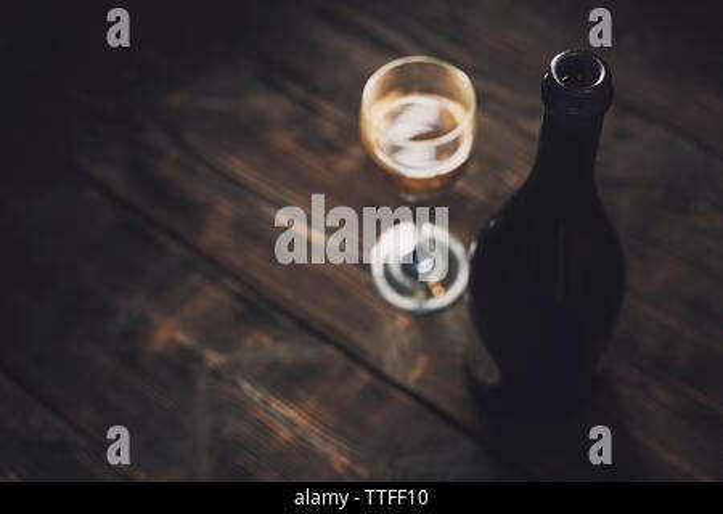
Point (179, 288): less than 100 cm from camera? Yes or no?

yes

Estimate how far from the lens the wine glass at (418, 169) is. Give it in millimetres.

I'd estimate 675 mm.

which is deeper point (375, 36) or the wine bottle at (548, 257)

It would be point (375, 36).

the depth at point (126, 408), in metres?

Depth: 0.723 m.

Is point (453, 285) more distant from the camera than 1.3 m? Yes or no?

no

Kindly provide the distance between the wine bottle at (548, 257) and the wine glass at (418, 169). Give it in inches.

The distance is about 3.7 in.

